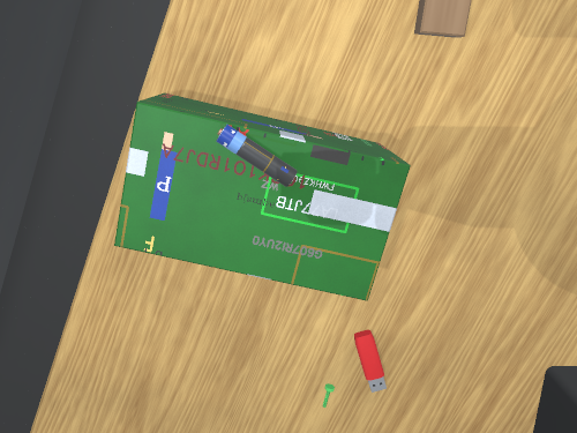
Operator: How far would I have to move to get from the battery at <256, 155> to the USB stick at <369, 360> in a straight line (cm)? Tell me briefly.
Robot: Best guess: 21 centimeters.
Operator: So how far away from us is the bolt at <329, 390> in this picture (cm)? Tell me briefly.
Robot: I'd say 42 centimeters.
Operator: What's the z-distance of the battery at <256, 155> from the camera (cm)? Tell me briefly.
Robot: 29 centimeters.
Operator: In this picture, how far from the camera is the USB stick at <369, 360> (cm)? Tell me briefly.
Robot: I'd estimate 42 centimeters.
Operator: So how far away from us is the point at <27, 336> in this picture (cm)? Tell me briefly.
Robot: The depth is 126 centimeters.
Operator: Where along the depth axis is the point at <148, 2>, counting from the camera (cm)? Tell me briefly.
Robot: It's 108 centimeters away.
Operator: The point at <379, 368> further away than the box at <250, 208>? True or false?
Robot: true
